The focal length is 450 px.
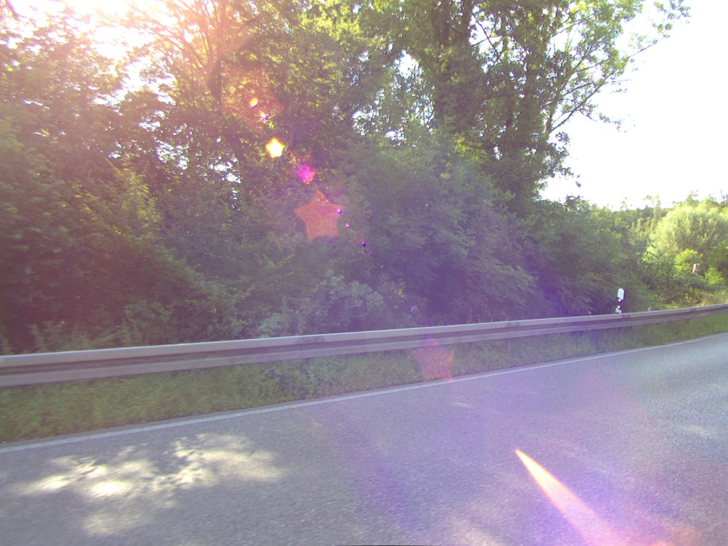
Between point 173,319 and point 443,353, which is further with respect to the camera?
point 173,319

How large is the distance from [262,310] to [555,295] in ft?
22.6

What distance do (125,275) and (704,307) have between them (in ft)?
51.8

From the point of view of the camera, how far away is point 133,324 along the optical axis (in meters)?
7.56

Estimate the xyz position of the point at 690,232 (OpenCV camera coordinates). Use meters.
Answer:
(39.04, -4.67, 51.46)

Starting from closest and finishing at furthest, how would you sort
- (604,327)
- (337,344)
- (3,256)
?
(337,344), (3,256), (604,327)

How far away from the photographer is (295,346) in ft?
20.3

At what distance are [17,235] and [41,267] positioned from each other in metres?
0.78

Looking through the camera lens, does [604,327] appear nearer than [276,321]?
No

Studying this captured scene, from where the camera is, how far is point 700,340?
10427 mm

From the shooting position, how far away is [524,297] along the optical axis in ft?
37.1

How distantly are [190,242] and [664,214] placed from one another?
202 feet

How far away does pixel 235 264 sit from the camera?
884 centimetres

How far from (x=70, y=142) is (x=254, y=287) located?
21.3 ft

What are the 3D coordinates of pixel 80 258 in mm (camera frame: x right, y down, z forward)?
(-4703, -233, 7737)

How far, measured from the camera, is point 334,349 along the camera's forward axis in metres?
6.36

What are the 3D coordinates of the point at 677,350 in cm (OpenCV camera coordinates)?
(654, 155, 898)

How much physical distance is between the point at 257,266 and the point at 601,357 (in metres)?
6.73

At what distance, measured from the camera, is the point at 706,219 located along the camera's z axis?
50419 mm

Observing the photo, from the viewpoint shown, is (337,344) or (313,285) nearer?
(337,344)

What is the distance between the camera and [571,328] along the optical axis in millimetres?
9247

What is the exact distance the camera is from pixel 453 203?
31.2ft

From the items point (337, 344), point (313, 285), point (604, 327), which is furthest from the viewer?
point (604, 327)
